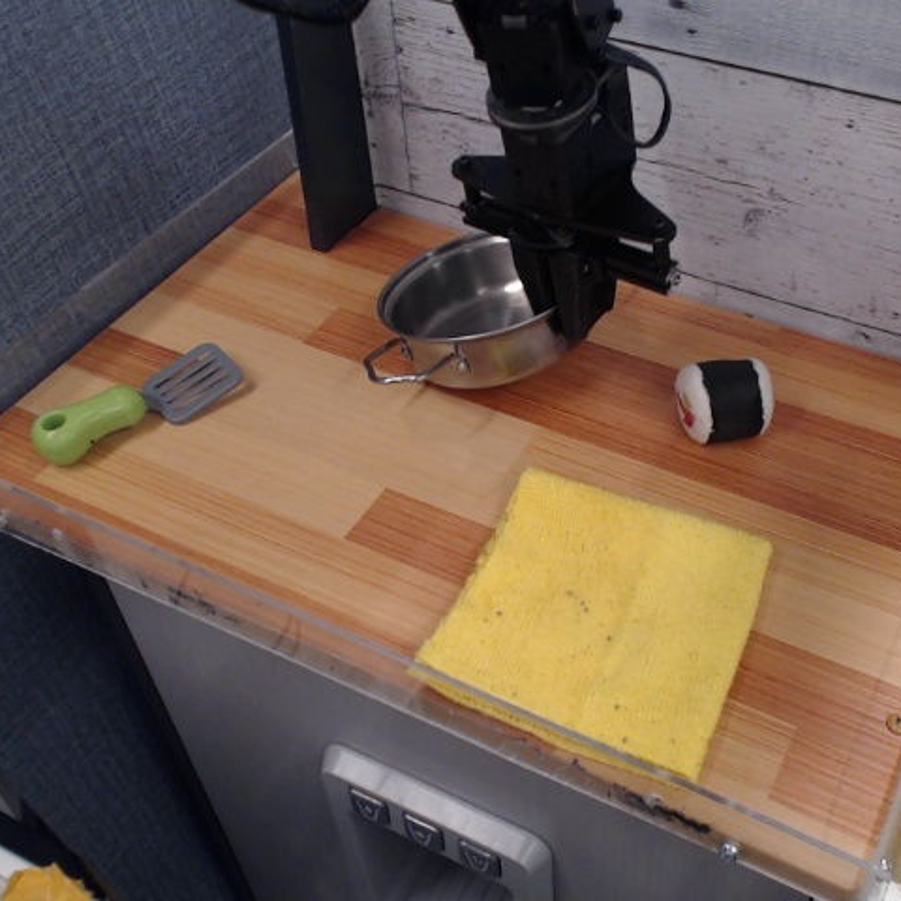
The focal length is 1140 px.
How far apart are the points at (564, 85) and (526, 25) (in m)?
0.02
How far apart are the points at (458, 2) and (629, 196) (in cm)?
9.7
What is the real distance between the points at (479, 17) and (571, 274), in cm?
10.6
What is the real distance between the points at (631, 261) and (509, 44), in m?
0.10
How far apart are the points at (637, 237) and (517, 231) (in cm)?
5.7
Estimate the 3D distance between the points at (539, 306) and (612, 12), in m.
0.12
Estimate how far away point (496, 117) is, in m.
0.40
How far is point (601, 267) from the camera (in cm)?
44.8
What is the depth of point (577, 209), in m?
0.43
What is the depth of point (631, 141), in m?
0.44
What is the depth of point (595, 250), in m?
0.44
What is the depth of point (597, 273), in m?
0.45
